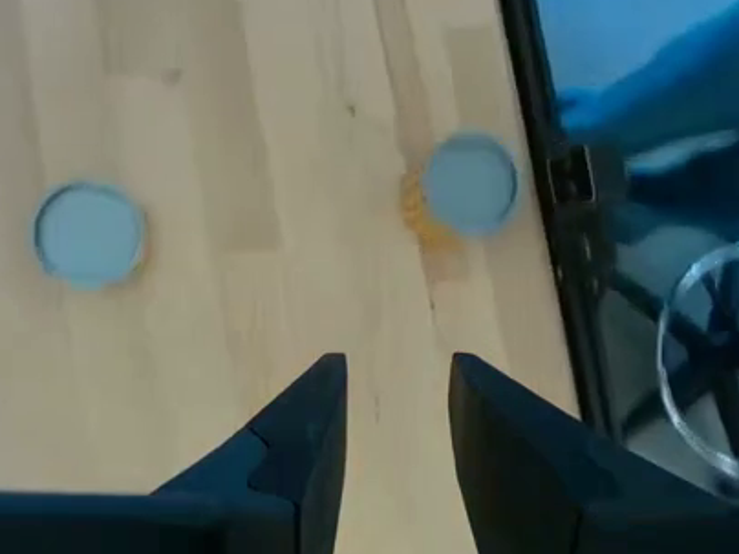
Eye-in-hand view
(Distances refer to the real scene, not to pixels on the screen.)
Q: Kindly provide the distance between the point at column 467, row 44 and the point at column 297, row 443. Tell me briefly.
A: Estimated: 16.4in.
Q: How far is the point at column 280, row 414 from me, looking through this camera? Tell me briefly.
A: It's 3.1in away.
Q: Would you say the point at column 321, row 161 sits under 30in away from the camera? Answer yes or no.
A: yes
